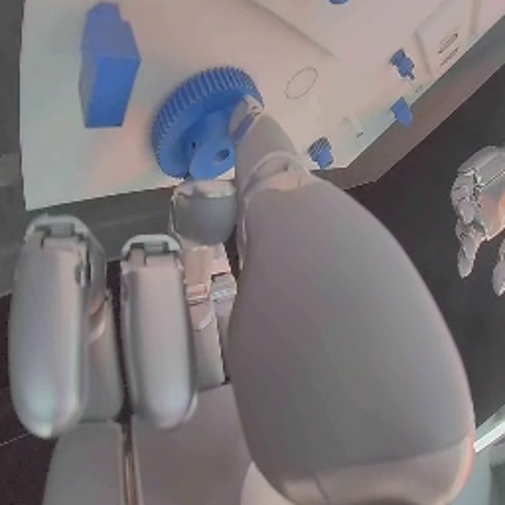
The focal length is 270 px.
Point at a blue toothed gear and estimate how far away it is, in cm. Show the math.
Position in the image: (190, 129)
Edges: (177, 176), (229, 68)
Apparent size = sqrt((229 - 177)^2 + (176 - 68)^2) = 120 px
Physical size: about 5.7 cm
Distance = focal length * physical size / apparent size = 270 * 5.7 / 120 = 12.8 cm
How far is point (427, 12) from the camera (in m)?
0.162
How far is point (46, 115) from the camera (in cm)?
8.5
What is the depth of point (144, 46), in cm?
9.1
